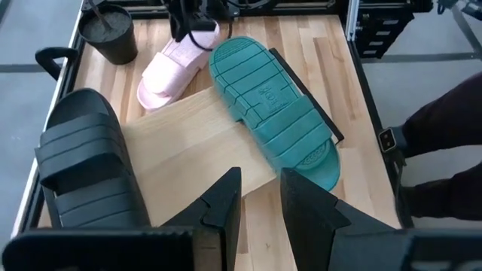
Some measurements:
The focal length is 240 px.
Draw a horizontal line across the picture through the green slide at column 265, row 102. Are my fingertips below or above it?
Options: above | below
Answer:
below
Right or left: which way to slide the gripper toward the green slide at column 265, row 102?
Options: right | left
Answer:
right
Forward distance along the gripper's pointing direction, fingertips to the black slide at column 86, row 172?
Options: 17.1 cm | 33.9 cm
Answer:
17.1 cm
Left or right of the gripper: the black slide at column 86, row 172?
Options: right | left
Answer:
left
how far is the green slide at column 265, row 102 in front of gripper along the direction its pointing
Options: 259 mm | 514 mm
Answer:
259 mm
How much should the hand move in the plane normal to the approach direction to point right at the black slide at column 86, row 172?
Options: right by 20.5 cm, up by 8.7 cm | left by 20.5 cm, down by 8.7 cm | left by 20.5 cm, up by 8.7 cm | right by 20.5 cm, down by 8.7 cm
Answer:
left by 20.5 cm, down by 8.7 cm
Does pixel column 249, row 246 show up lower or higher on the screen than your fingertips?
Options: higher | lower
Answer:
lower
